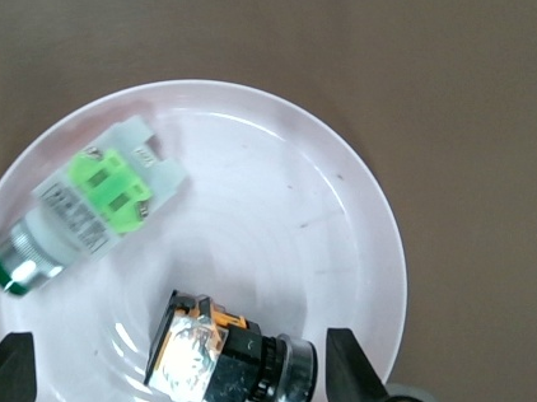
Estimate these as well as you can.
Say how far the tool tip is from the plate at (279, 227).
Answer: Approx. 7.6 cm.
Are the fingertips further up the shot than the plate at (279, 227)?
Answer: No.
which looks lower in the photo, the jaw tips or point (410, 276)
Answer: The jaw tips.
